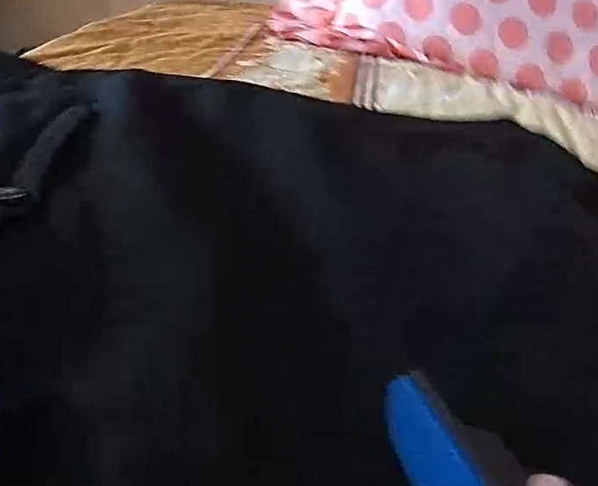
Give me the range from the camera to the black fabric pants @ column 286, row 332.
Approx. 5.5 in
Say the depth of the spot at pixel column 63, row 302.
Approx. 4.9 in
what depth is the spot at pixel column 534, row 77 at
Approx. 17.0 in
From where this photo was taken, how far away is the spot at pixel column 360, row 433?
Approx. 4.7 in
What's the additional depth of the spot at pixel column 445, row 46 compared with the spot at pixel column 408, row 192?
Approx. 9.1 in
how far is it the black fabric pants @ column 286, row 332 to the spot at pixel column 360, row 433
Approx. 1.3 in
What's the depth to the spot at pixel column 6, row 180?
Approx. 6.3 in
